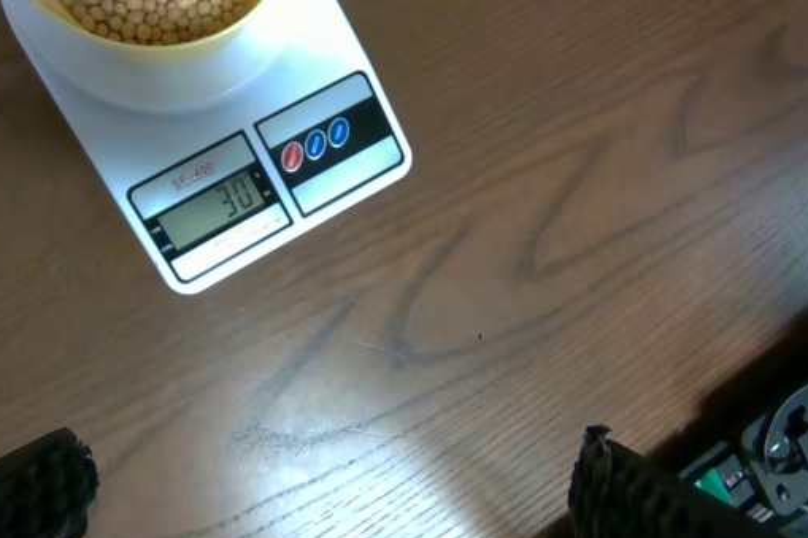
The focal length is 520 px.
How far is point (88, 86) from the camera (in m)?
0.23
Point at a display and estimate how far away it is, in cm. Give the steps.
Location: (232, 199)
Edges: (166, 233), (255, 188)
Size in pixels = sqrt((255 - 166)^2 + (233 - 188)^2) = 100 px
Real size ≈ 5.1 cm
Distance from the camera = focal length * real size / size in pixels = 520 * 5.1 / 100 = 26.5 cm
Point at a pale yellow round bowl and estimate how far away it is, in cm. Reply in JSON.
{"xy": [183, 53], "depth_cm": 21.3}
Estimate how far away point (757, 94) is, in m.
0.35
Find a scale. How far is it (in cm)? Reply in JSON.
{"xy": [232, 167], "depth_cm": 26.8}
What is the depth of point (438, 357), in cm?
31.4
